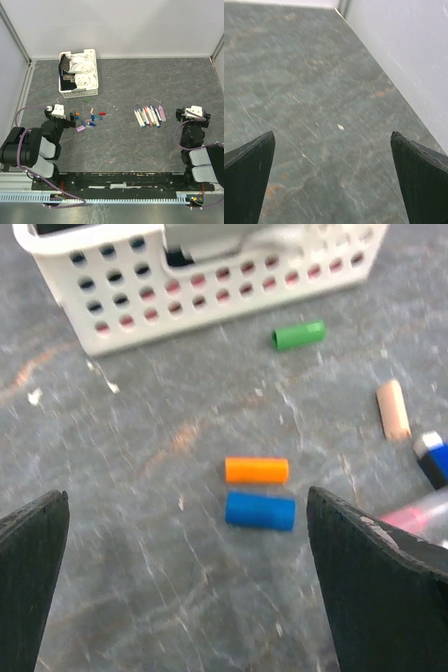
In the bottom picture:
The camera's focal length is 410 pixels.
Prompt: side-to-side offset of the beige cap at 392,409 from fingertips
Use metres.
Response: 0.106 right

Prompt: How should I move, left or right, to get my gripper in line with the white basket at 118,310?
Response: left

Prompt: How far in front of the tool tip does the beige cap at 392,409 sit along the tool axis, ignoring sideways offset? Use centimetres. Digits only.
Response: 6.8

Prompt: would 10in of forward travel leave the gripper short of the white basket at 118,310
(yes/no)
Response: no

